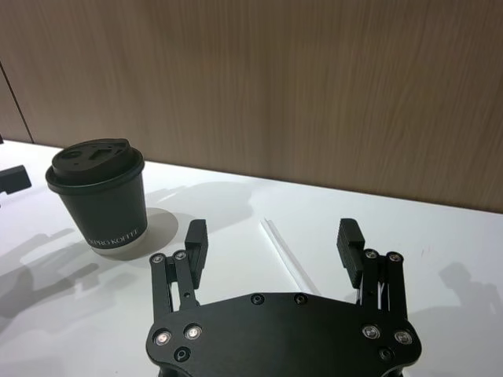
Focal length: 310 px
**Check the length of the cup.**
about 117mm

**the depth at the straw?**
about 326mm

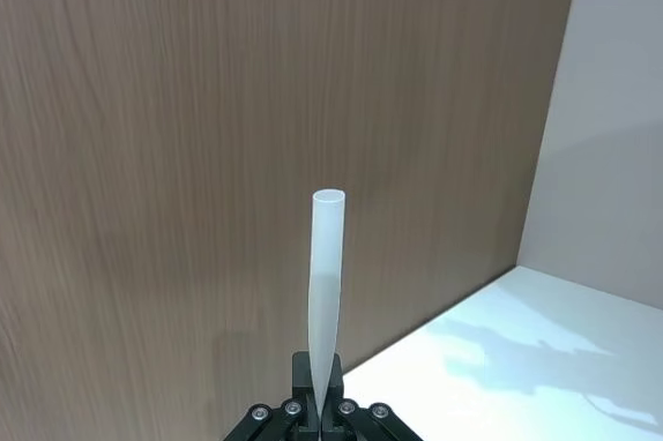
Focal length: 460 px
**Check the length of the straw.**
about 73mm

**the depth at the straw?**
about 141mm

